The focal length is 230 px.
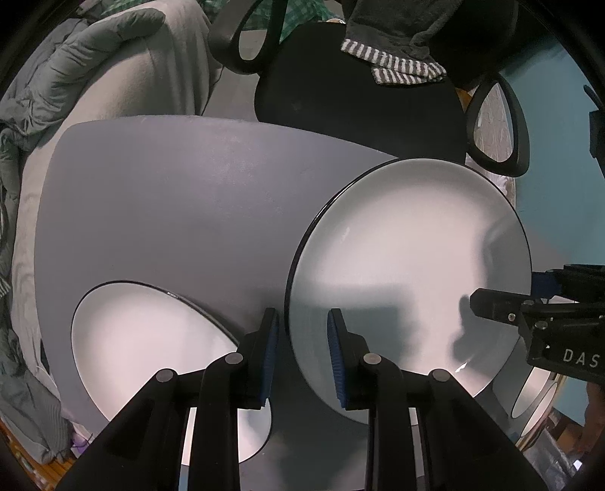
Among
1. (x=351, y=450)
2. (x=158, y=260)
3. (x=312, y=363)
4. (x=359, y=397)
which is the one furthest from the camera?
(x=351, y=450)

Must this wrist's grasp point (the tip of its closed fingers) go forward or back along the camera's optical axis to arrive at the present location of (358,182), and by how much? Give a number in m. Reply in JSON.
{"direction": "back", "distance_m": 0.020}

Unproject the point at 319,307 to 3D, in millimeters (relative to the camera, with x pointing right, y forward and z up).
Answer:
(10, 128, -29)

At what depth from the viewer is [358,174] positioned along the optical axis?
0.155m

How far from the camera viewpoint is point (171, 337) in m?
0.141

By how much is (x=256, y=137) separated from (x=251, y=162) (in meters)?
0.020

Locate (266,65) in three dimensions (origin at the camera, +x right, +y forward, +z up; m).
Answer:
(-0.073, 0.346, 0.381)

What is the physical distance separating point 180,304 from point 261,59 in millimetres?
474

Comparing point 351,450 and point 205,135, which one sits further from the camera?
point 351,450

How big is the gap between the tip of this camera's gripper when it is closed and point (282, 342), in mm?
41

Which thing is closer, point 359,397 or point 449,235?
point 359,397

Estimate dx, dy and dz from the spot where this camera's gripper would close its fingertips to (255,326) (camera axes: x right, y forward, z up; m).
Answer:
(-0.033, 0.026, -0.015)

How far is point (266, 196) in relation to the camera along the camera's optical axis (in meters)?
0.150

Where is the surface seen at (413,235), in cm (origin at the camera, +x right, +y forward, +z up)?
(6.9, 13.2, 1.3)

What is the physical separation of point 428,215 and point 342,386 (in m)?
0.111

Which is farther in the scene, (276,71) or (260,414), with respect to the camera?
(276,71)

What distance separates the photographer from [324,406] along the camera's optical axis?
167 mm

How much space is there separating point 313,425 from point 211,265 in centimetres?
16.4

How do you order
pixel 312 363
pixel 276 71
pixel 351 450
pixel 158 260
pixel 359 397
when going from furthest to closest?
1. pixel 276 71
2. pixel 351 450
3. pixel 158 260
4. pixel 312 363
5. pixel 359 397

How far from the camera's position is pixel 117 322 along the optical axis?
0.428ft

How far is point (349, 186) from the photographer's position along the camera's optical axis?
0.363 ft

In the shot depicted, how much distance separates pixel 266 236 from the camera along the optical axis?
0.152 m

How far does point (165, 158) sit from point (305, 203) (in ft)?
0.365

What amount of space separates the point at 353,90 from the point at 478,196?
0.386 meters

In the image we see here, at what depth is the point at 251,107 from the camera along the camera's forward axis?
79.6 centimetres

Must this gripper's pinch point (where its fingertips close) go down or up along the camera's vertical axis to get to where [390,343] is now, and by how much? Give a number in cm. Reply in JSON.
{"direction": "down", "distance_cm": 2.4}

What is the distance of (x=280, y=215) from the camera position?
0.152 m
